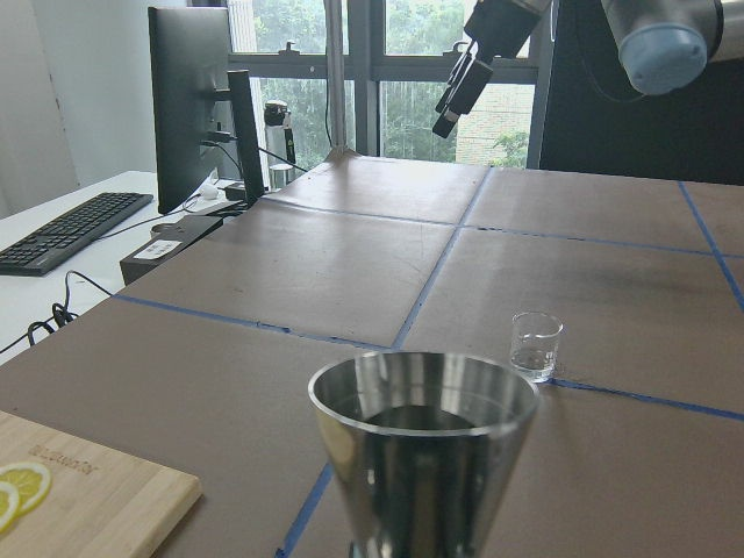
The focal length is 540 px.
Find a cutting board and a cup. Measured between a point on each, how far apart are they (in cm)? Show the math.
Cutting board: at (112, 505), depth ≈ 40.5 cm
Cup: at (530, 355), depth ≈ 55.5 cm
Gap in the image plane ≈ 37.0 cm
Depth gap = 55.5 - 40.5 = 15.0 cm
Straight-line distance = √(gap in the image plane² + depth gap²) = √(37.0² + 15.0²) = 39.9 cm
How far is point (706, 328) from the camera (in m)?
0.649
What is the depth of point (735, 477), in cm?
44.5
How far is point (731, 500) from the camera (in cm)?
42.4
